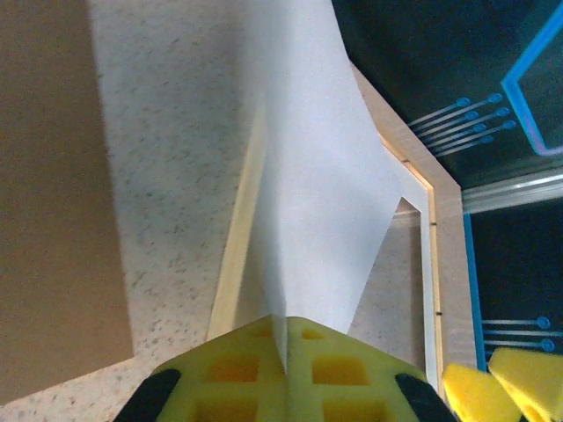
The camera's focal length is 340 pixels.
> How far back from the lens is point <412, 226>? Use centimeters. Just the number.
49
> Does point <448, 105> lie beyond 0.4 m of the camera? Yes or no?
Yes
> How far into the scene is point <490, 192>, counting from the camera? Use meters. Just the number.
0.71
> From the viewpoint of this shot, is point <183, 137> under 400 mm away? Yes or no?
Yes
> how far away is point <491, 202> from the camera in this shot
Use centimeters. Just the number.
71
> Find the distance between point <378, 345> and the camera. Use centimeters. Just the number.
37
